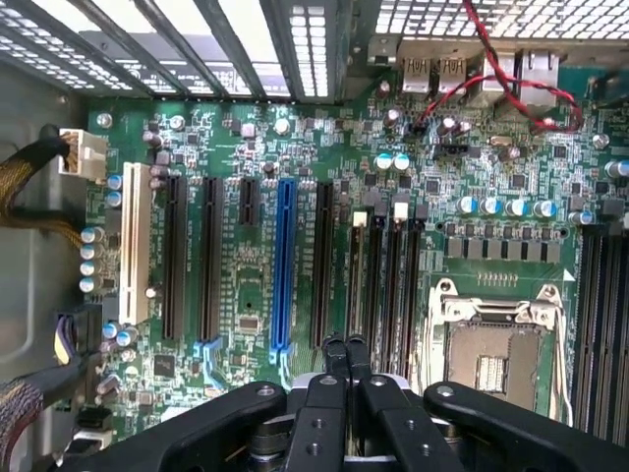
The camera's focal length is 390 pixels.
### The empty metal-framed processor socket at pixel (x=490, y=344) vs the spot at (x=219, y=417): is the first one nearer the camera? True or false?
False

